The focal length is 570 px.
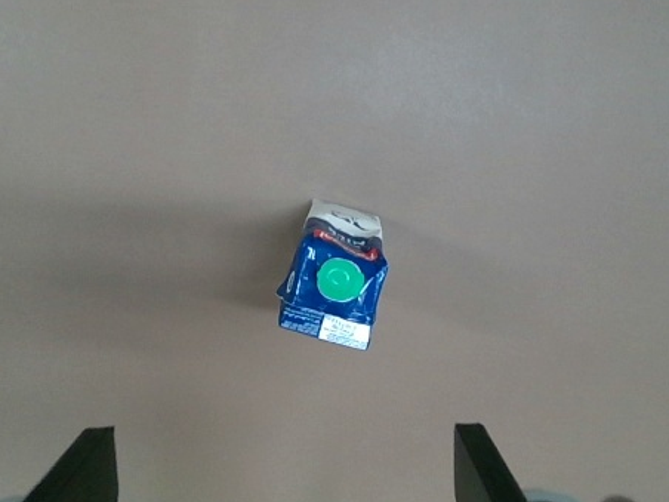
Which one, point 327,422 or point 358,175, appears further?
point 327,422

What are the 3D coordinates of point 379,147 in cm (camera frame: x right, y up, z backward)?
(4.8, 11.1, -60.8)

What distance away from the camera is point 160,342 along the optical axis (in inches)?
25.41

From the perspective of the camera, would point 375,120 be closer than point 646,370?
Yes

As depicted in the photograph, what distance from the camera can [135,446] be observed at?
0.670 m

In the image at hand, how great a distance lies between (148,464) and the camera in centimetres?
67.5

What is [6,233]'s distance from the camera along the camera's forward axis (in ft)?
2.023

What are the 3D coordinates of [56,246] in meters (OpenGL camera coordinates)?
(-0.305, 0.005, -0.621)

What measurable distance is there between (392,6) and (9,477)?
68.9cm

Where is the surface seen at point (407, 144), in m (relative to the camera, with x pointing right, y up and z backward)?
(0.078, 0.114, -0.608)

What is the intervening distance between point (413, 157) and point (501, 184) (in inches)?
3.91

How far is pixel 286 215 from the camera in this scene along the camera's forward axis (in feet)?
2.035

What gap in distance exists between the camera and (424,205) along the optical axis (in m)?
0.621

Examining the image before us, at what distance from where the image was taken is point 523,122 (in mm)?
606

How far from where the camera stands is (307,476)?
681 millimetres

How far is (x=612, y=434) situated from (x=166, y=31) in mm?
673

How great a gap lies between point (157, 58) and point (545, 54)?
0.406 meters

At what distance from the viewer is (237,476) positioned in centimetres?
68.0

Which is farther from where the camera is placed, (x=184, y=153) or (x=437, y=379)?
(x=437, y=379)

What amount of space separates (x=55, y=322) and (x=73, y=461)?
0.568 m

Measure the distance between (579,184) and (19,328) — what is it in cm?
63.9
